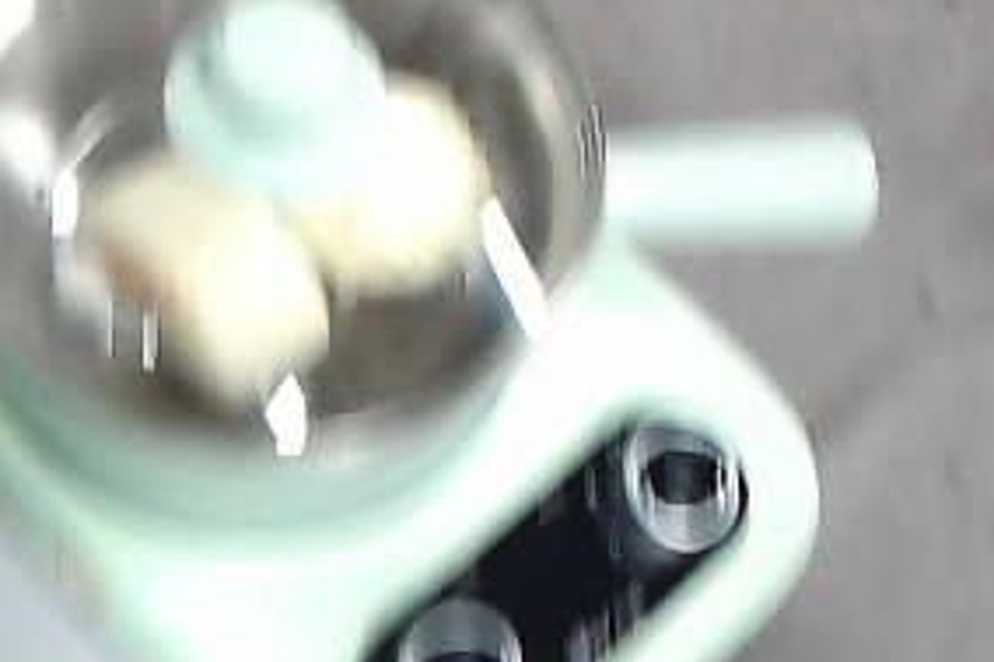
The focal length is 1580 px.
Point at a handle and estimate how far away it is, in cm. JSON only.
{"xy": [747, 180], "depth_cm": 41.5}
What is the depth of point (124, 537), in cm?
42.1
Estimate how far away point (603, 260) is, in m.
0.473
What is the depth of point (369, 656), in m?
0.420
